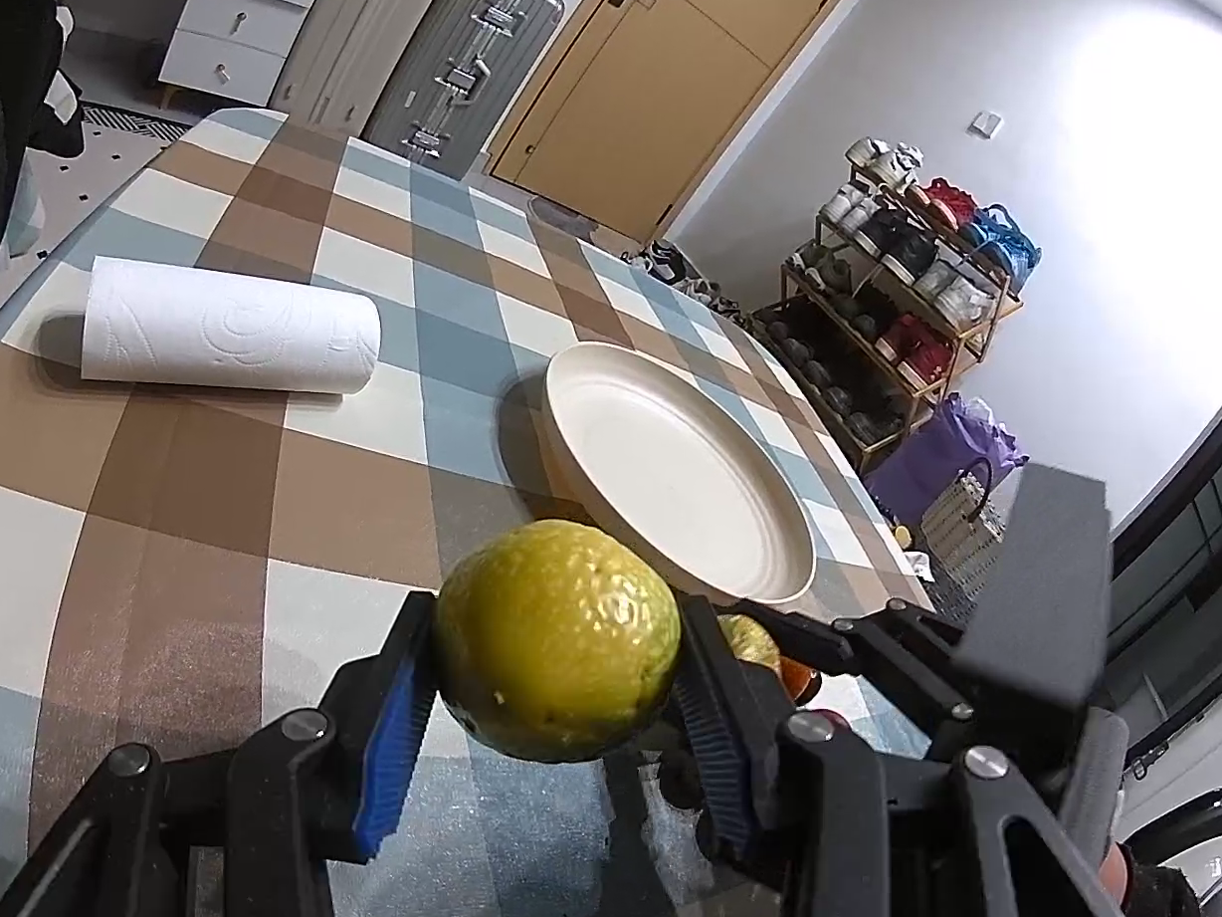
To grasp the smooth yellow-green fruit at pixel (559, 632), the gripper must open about 43 millimetres.
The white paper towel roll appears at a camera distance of 181 millimetres.
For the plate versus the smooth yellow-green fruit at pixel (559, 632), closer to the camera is the smooth yellow-green fruit.
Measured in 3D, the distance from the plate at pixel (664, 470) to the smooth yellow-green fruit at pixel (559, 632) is 280 millimetres.
